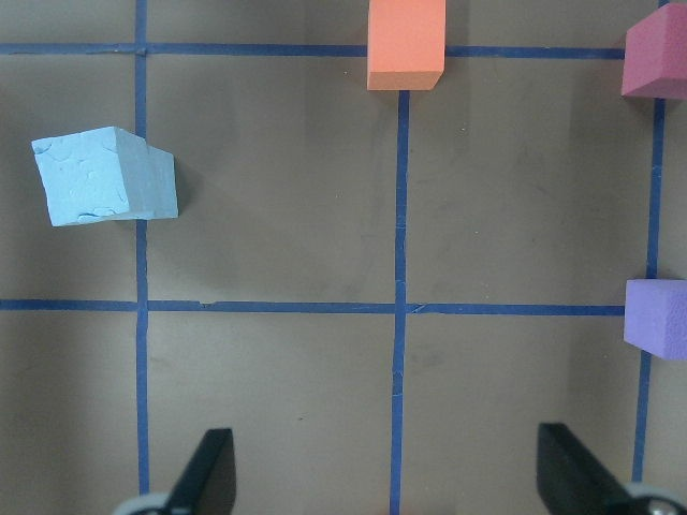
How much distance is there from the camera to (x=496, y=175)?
0.46 meters

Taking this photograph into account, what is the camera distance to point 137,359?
477mm

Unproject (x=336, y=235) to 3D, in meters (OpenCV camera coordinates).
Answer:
(-0.009, -0.021, 0.468)

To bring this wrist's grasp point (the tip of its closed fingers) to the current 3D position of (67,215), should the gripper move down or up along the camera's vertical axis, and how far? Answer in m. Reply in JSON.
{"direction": "up", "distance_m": 0.087}

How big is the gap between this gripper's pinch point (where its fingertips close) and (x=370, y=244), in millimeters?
316

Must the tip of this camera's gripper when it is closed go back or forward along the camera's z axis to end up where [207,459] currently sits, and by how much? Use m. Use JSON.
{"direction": "back", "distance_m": 0.034}

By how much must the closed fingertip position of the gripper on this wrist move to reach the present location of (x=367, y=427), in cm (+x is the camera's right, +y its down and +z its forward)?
(0.9, 10.7, 32.2)

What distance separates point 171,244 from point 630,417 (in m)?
0.47

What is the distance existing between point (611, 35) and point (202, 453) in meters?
0.49

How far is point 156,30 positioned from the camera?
0.45 meters

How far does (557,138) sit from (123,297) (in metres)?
0.43

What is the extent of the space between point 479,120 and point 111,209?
1.051 ft

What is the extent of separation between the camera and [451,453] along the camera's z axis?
48.4cm

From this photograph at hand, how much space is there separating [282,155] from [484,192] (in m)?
0.19

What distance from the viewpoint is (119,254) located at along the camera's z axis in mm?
470

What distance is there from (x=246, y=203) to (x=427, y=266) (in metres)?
0.18

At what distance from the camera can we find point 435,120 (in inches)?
18.05

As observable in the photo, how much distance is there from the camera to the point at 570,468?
0.403 ft

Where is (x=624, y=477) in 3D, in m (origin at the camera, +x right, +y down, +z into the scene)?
(0.272, 0.216, 0.486)

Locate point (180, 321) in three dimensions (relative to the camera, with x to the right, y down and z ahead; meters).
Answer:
(-0.157, 0.061, 0.474)

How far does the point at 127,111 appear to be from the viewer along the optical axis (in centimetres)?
45.9

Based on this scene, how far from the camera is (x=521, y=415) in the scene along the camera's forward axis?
1.578 feet
